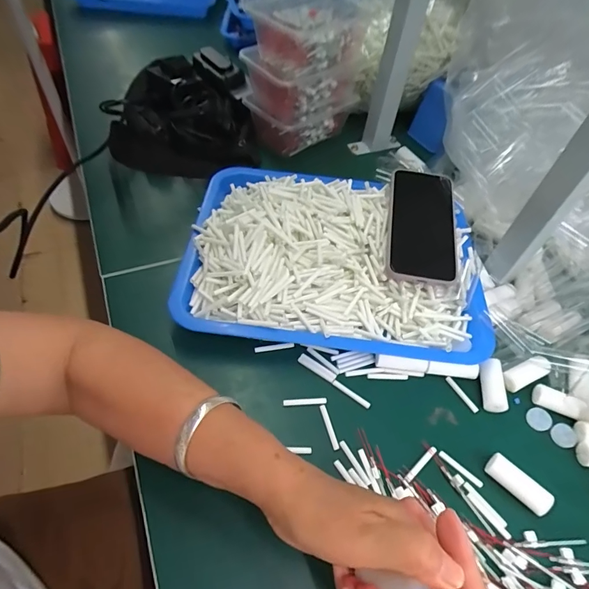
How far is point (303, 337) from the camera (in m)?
0.42
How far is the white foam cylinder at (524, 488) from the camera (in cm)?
33.3
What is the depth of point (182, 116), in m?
0.54
